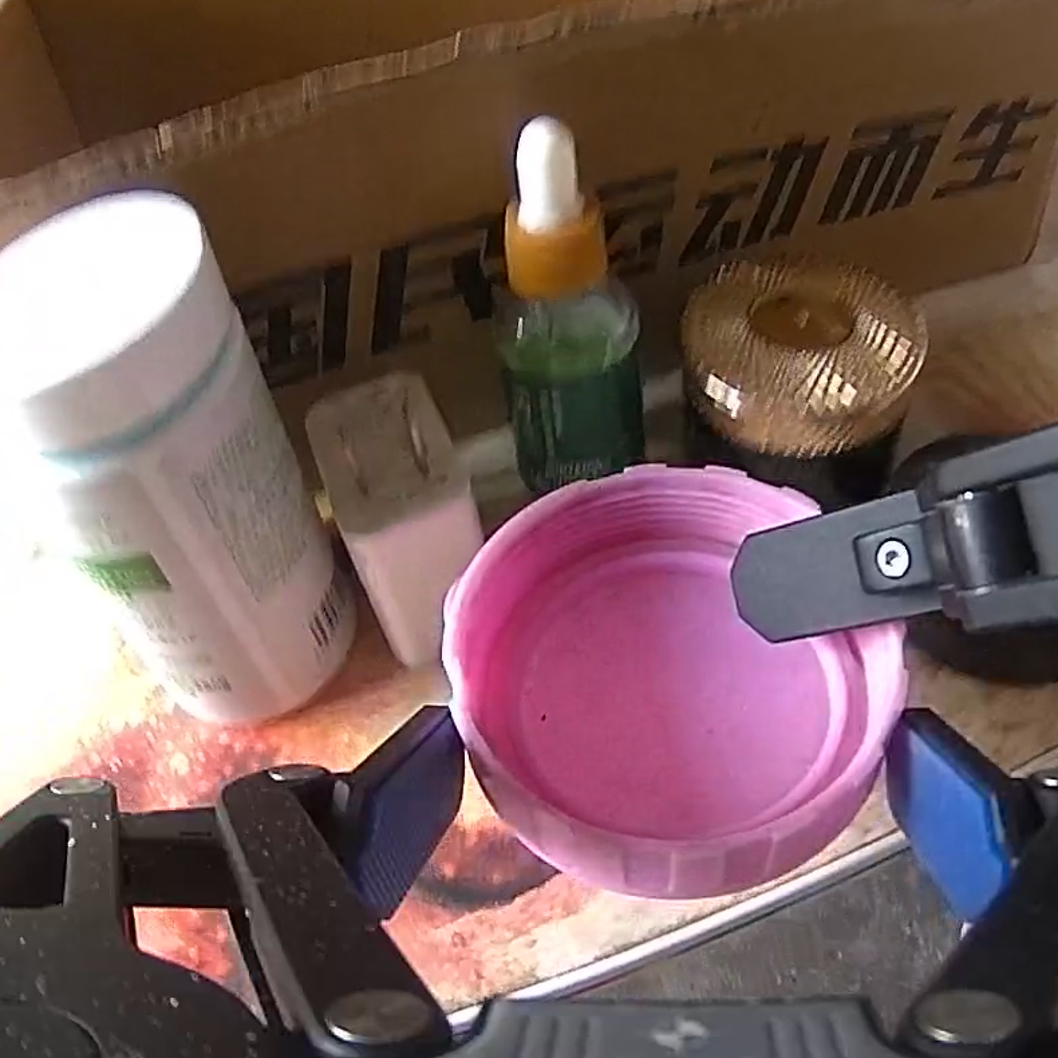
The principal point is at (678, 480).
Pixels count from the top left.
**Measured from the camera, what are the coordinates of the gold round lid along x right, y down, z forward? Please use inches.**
(1.1, -1.2, 8.9)

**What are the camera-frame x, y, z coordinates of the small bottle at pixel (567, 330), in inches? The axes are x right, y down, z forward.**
(-0.9, -1.4, 8.4)

